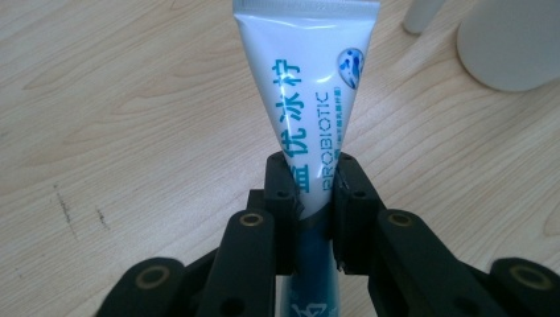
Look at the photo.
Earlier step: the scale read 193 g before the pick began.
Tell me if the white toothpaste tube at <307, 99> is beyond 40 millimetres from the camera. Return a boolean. True
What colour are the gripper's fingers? Black
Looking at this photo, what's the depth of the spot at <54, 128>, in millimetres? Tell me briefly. 209 millimetres from the camera.
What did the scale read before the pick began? The scale read 193 g.
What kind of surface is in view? A light wood-grain surface
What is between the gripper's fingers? A toothpaste tube
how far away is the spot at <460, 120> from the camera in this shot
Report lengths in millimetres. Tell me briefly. It's 198 millimetres away.
